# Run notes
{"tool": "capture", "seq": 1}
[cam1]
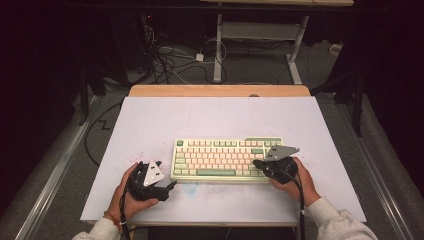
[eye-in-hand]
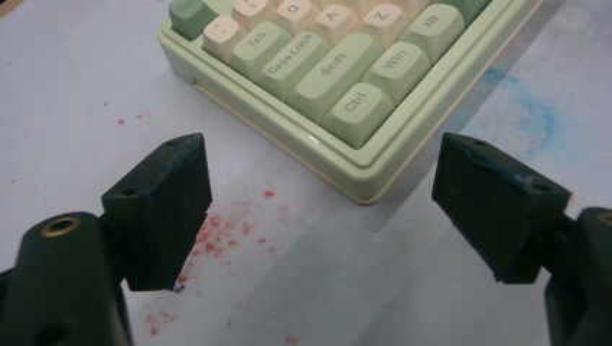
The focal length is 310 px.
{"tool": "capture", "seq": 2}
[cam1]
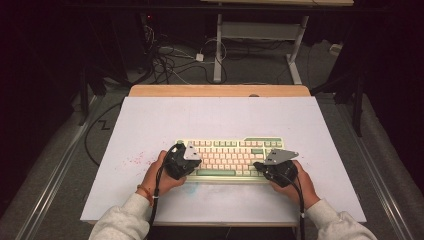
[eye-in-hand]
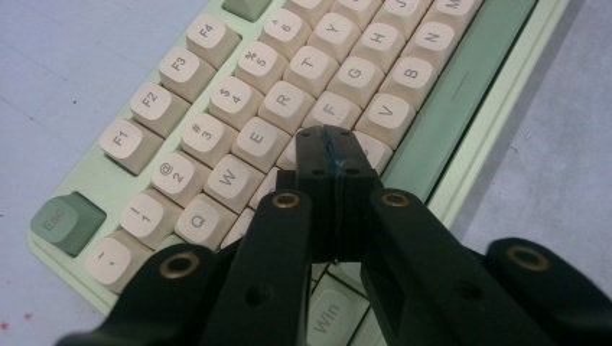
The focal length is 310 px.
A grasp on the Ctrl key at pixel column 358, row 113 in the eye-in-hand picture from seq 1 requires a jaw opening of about 2.2 centimeters.
